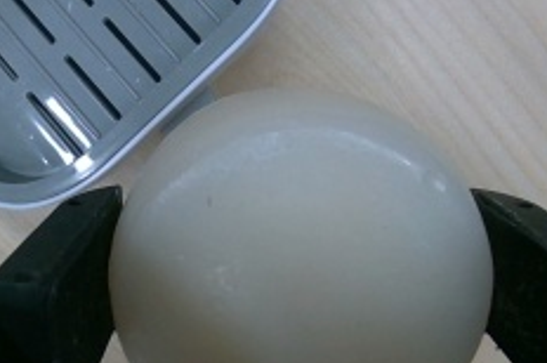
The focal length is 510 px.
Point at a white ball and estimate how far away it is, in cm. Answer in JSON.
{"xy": [302, 265], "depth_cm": 7.7}
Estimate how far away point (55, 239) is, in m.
0.077
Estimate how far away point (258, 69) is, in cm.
19.2
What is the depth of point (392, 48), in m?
0.192
